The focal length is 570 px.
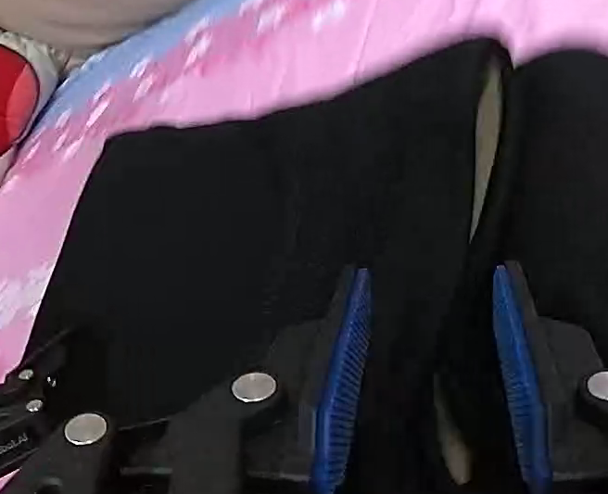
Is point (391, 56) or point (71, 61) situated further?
point (71, 61)

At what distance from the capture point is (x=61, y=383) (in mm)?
239

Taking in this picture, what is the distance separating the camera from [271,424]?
0.082 m

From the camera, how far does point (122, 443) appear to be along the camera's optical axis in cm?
8.1

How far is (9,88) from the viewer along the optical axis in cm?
83.6

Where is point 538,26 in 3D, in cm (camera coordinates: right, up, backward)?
(12.1, 11.4, -26.1)

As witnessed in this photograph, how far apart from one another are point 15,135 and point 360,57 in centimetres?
75.0

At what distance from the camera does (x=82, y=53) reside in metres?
0.864

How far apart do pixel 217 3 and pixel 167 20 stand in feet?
0.431

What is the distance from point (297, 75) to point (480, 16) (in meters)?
0.145

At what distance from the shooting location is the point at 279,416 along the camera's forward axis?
3.29 inches

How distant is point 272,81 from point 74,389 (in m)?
0.273

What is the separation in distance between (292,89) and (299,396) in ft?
1.080

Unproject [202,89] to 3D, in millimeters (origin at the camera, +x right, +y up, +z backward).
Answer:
(-96, 139, -500)

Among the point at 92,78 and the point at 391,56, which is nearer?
the point at 391,56

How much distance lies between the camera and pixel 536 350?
0.088 m

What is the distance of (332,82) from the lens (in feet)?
1.175

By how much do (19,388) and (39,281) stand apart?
0.319 metres

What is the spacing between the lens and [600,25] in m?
0.233

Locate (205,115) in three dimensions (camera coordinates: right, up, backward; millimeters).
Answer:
(-85, 106, -462)
